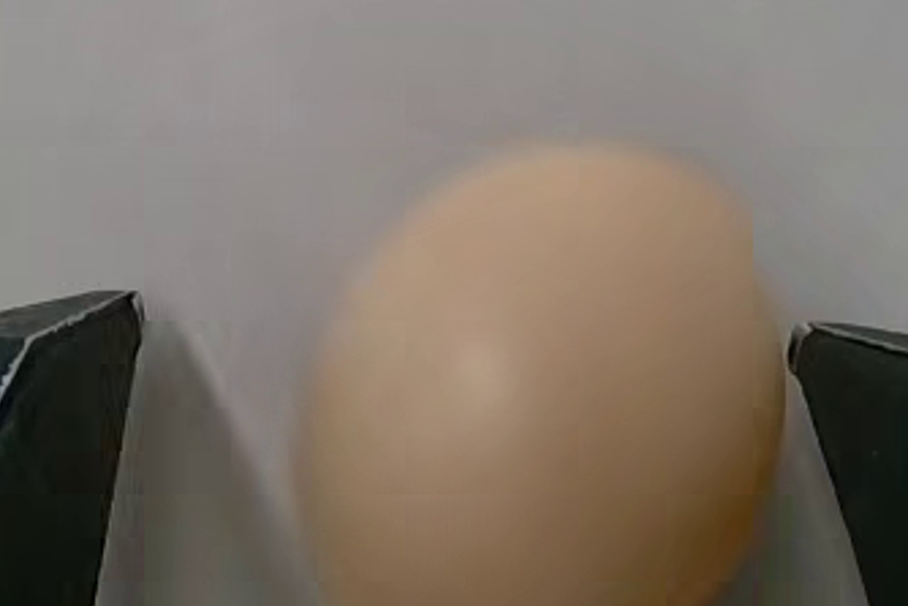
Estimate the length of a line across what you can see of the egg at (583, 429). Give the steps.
Real span ≈ 3.9 cm
Edge pixels: (300, 429), (778, 429)
Span in pixels = 778 − 300 = 478 px
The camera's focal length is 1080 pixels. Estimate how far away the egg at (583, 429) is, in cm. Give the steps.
Distance = focal length × real span ÷ span in pixels = 1080 × 3.9 ÷ 478 = 8.8 cm
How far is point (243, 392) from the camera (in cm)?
10.5
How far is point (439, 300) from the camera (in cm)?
8.2
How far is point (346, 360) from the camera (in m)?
0.088
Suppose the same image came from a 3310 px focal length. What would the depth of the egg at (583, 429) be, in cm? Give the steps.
Distance = focal length × real span ÷ span in pixels = 3310 × 3.9 ÷ 478 = 27.0 cm
